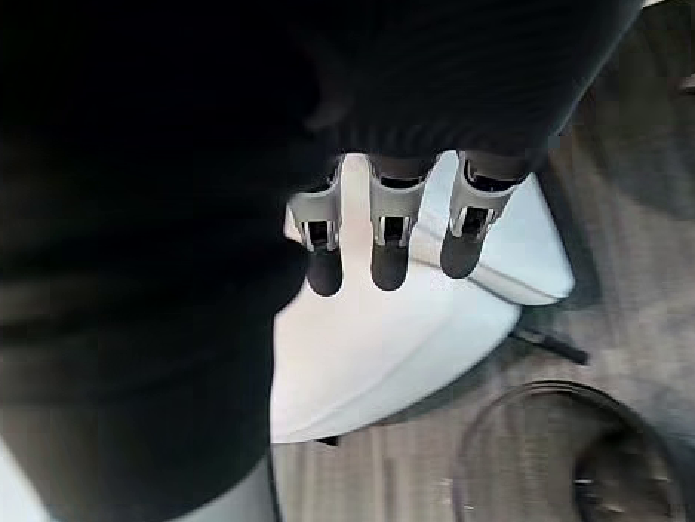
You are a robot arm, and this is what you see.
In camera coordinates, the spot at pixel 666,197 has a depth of 61 cm.
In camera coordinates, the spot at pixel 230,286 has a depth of 6 cm.
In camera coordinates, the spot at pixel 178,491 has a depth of 6 cm.
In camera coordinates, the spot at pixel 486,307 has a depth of 54 cm.
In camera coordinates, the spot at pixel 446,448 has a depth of 79 cm.
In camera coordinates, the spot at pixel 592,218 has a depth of 69 cm.
